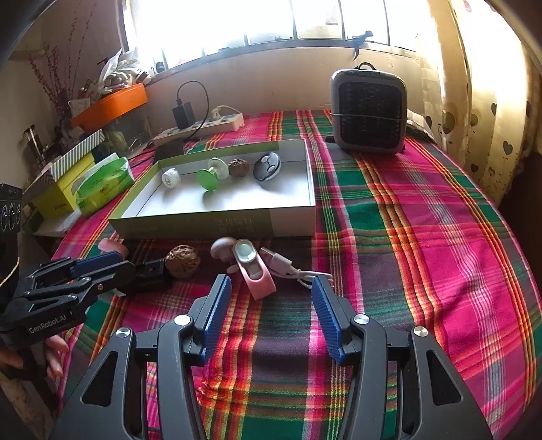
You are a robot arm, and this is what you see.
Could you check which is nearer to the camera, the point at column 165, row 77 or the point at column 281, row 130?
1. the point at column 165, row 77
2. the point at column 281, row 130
2
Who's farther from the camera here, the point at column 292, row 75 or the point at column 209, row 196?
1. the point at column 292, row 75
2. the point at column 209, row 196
1
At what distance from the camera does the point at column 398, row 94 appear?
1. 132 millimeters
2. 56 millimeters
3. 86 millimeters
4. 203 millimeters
4
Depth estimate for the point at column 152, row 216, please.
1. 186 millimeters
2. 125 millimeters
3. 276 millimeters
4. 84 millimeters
1
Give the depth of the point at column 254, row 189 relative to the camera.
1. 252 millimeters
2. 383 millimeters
1
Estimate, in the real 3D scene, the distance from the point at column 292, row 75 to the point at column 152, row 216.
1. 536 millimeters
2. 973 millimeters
1
